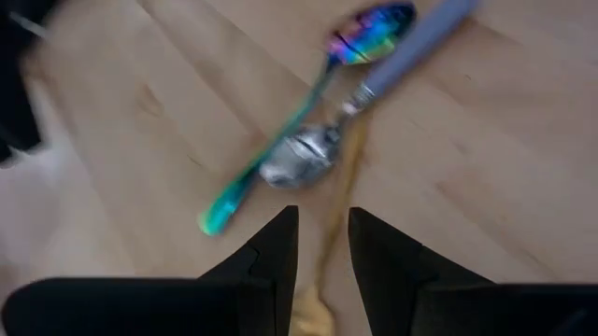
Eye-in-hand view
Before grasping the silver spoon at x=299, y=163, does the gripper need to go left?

Yes

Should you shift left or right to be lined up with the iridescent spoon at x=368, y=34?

I'd say right.

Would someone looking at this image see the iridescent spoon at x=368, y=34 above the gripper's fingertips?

Yes.

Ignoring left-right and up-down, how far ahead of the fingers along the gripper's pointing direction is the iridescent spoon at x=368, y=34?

11.0 cm ahead.

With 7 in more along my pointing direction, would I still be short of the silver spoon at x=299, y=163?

No

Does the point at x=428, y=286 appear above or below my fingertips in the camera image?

In the camera image, the point at x=428, y=286 is below the fingertips.

